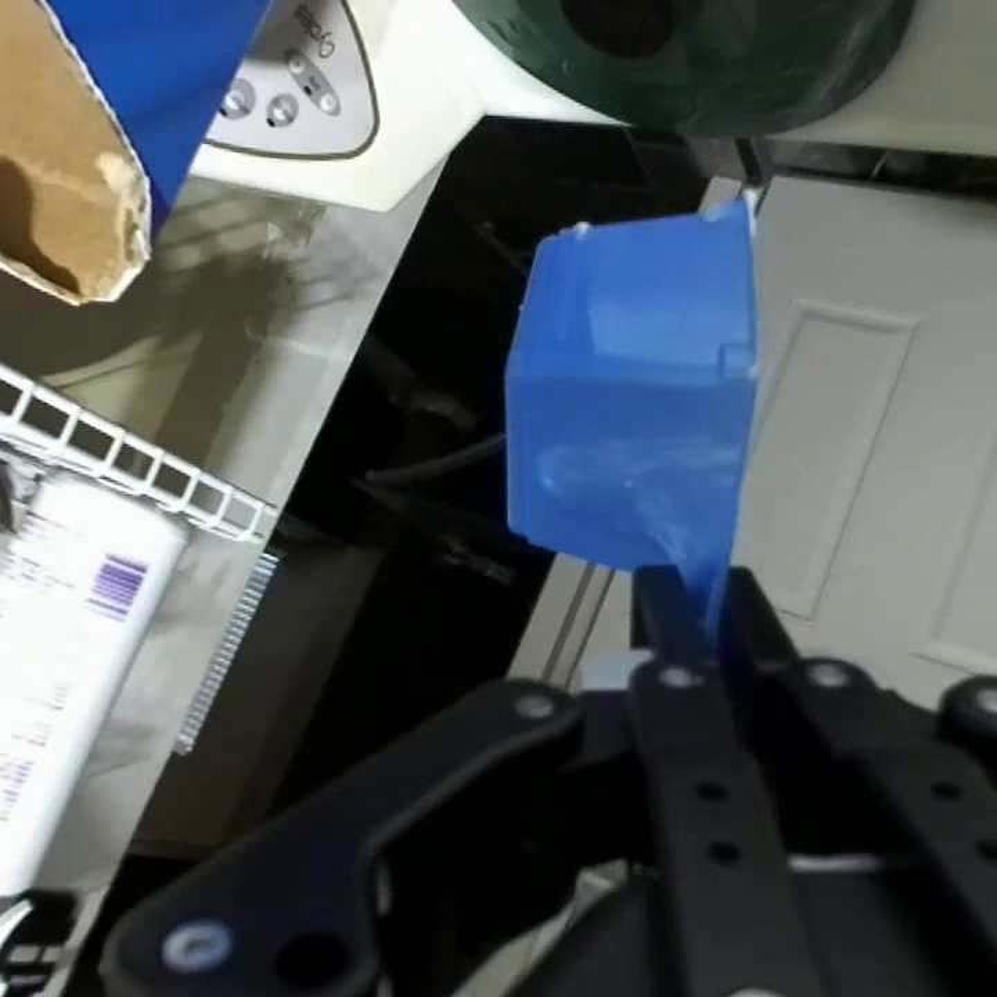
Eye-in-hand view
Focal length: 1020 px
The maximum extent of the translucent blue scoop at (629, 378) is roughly 0.06 metres.
